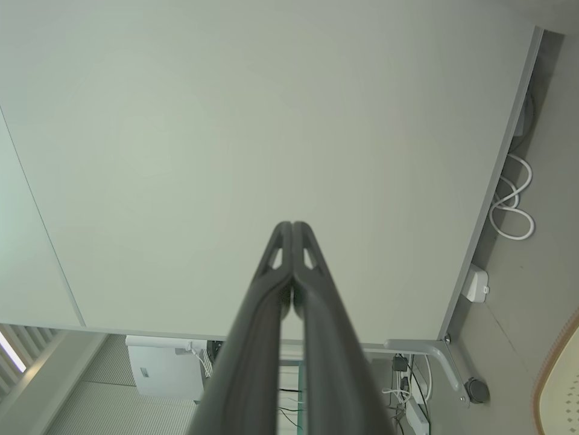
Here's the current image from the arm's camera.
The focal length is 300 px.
[request] How far is the surface at 113,194 from me, looking through this camera?
a) 0.743 m
b) 1.444 m
[reply] a)
[request] How far is the surface at 409,348 from me, looking through this camera?
a) 1.489 m
b) 0.941 m
[reply] b)
[request] How far is the surface at 278,16 from me, looking through this camera?
a) 0.556 m
b) 0.345 m
[reply] a)
[request] How far is the surface at 6,361 from me, looking through this camera?
a) 2.856 m
b) 2.038 m
c) 4.004 m
d) 1.454 m
[reply] b)
